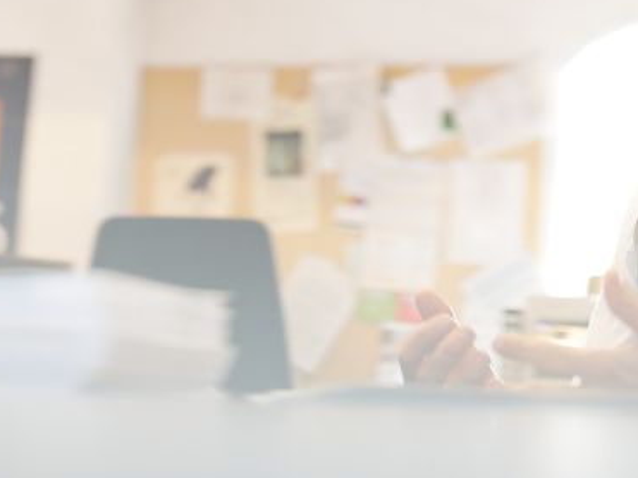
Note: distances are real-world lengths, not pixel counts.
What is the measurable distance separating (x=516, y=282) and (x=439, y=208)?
1.23 feet

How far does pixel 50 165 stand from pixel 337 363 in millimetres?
5015

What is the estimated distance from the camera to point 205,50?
4950mm

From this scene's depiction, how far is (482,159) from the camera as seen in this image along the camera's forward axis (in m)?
4.60

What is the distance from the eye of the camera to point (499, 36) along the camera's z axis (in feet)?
15.2

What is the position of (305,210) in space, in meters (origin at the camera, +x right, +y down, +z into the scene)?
(-0.04, -0.09, 4.80)

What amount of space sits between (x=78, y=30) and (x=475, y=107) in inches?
58.9

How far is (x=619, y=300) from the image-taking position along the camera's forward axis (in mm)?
356

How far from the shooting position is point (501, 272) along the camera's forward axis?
4.52 m

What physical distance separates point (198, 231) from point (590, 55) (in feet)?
14.1

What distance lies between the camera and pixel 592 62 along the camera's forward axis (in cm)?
451

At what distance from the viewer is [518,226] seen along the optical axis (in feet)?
14.9

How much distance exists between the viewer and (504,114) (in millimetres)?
4603

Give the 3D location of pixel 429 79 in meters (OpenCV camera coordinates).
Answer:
(0.34, -0.50, 4.67)

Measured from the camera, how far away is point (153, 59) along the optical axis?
16.4 ft

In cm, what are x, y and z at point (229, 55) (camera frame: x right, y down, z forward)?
(-29, -60, 493)

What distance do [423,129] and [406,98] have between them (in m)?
0.12

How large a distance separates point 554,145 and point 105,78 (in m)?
1.51
